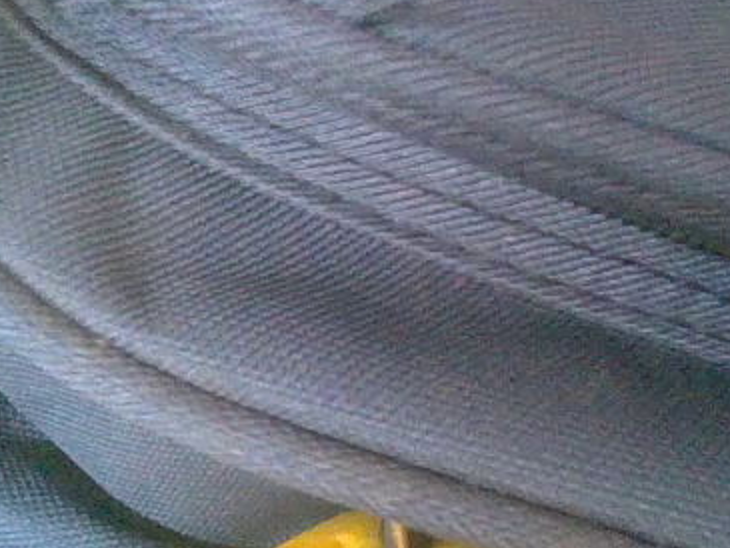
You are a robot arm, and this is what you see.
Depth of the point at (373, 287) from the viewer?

7.3 centimeters

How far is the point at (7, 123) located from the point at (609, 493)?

6.4 centimeters

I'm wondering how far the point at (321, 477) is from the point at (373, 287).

1.7 centimeters

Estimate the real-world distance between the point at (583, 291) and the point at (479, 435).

1.6 centimeters

